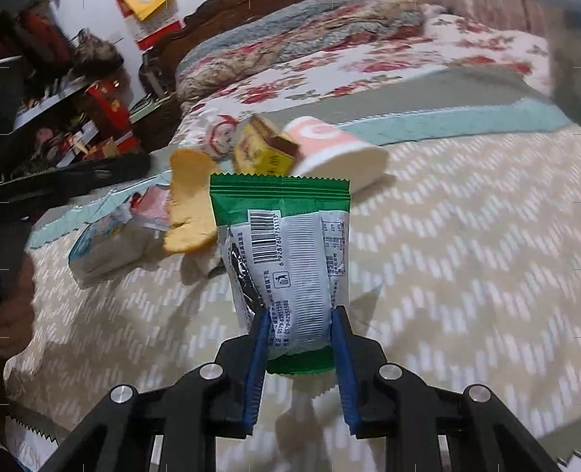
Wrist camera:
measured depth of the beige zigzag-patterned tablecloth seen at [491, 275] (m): 0.145
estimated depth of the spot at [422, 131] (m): 0.293
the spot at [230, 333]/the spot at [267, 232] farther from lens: spot at [230, 333]
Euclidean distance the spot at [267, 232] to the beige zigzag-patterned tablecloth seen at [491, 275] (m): 0.132
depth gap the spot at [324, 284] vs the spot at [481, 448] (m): 0.078
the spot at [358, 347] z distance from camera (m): 0.089
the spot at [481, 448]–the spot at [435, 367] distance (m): 0.085
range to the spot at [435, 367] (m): 0.121
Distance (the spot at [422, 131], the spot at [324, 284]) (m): 0.257
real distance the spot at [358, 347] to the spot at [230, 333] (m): 0.107
